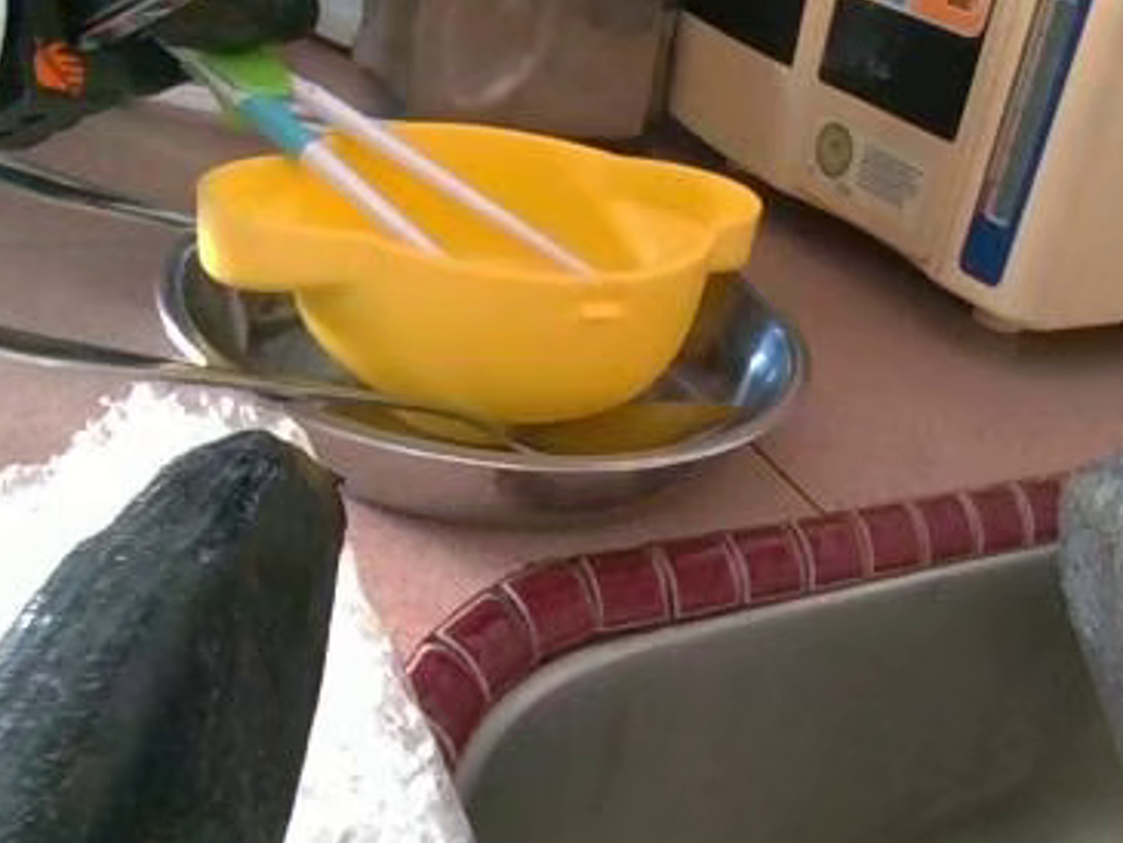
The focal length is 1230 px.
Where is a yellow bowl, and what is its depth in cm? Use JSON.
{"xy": [499, 333], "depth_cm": 27.4}
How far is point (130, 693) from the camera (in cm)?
6.5
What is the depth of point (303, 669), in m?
0.087
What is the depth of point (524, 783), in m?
0.271
